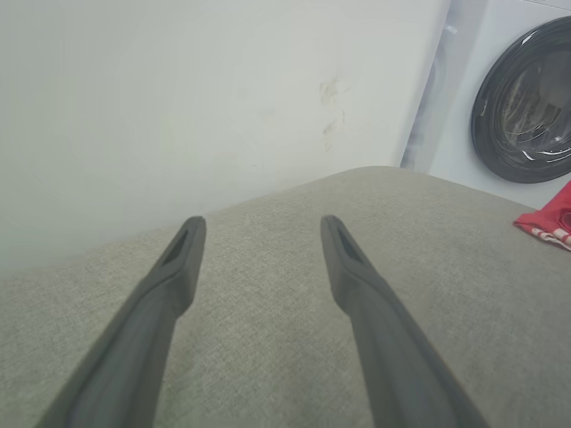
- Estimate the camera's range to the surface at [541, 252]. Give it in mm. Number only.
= 304
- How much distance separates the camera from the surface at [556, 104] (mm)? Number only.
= 704
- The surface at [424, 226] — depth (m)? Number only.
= 0.325
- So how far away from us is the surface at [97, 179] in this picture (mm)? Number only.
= 371
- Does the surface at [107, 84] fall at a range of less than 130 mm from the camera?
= No
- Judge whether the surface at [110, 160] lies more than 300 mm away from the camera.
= Yes
